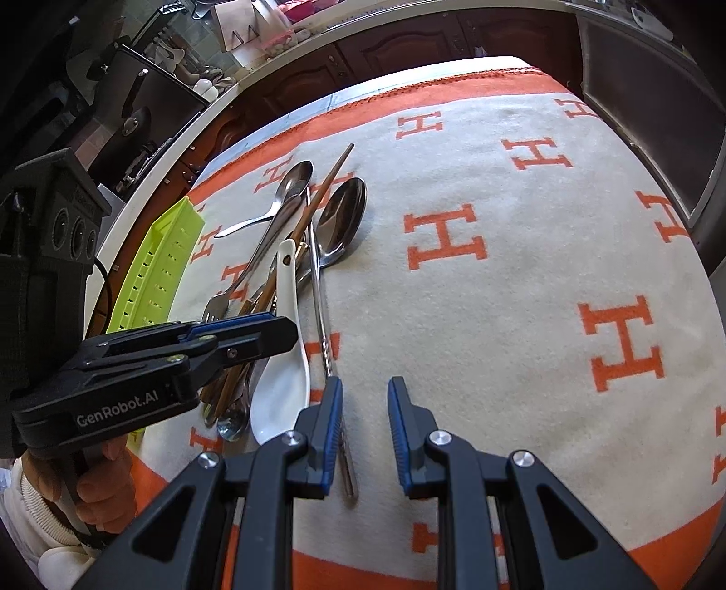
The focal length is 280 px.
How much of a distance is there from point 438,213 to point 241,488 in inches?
6.91

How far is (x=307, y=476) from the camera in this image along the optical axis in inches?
2.70

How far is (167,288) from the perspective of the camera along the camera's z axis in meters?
0.264

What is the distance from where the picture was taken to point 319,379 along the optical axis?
0.150 metres

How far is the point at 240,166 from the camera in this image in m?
0.362

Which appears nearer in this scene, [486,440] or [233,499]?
[233,499]

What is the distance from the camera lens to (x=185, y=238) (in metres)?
0.291

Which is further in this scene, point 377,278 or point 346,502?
point 377,278

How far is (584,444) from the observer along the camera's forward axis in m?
0.082

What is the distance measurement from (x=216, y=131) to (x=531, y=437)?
2.985 feet

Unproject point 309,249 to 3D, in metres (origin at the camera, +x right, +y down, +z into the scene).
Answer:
(-0.037, -0.043, 0.184)

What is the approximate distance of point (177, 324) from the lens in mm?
144

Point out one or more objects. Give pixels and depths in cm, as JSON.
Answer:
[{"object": "metal chopstick", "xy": [320, 300], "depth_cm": 17.0}]

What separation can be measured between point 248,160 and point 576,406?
1.547 ft

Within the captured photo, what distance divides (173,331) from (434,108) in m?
0.306

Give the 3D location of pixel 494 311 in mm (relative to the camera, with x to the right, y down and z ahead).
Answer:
(64, -1, 126)

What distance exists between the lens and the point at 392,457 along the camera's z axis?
11.7cm

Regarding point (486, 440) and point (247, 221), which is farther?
point (247, 221)
